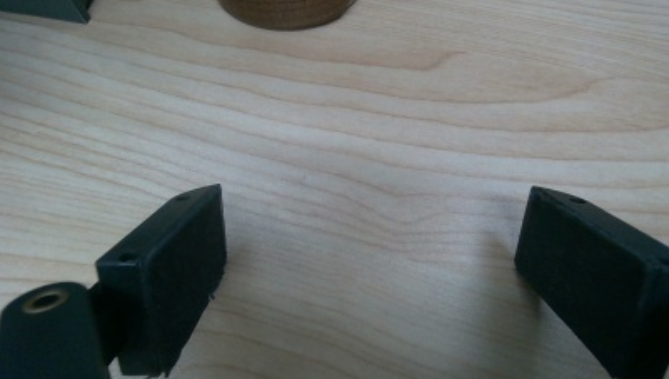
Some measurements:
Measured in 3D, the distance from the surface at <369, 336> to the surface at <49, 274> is 9.0 cm.
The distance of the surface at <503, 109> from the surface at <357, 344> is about 9.2 cm.
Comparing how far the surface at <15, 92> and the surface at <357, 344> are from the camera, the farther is the surface at <15, 92>.
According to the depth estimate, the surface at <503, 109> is 12.6 cm from the camera.
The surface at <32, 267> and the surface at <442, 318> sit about 11.5 cm from each other.
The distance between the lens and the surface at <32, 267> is 10.2 cm.
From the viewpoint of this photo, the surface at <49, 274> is 10.1 cm away.
